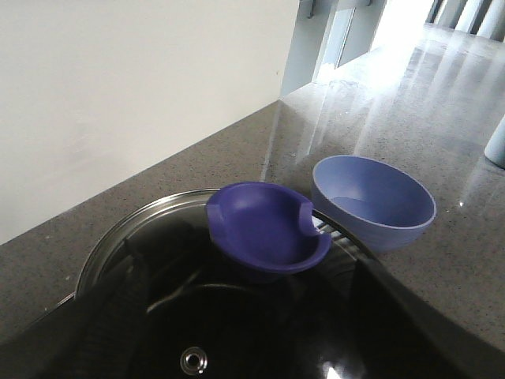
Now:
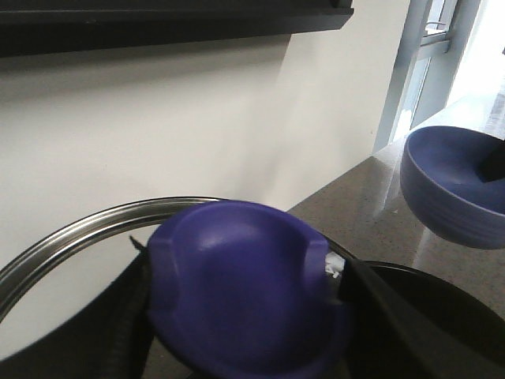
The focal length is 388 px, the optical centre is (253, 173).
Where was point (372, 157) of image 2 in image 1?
[278, 101]
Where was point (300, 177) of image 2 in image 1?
[189, 116]
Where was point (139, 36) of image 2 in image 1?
out of view
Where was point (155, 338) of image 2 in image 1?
on the gripper
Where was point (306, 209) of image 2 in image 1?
[198, 153]
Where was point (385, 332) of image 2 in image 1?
on the gripper
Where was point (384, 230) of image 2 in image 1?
[279, 176]
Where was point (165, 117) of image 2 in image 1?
out of view
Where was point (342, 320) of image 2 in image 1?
on the gripper
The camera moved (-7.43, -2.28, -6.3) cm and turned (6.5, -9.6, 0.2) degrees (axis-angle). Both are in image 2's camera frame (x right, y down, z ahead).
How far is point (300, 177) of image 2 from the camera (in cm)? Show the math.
Same point in image 1: (189, 116)
Lens distortion: small
With the camera's turn undone = (189, 116) rotated by (-6.5, 9.6, -0.2) degrees = (255, 161)
Parallax in x = 255 - 300 = -45 px
Pixels from centre = 255 - 253 = 2 px
Depth = (focal length * move right - pixels from centre * move ahead) / parallax = (388 * (-7.43) - 2 * (-6.3)) / (-45) = (-2882.84 - (-12.6)) / (-45) = -2870.24 / (-45) = 63.8 cm
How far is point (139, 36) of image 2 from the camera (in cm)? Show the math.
Same point in image 1: out of view, so can't triangulate
Depth: about 24.5 cm
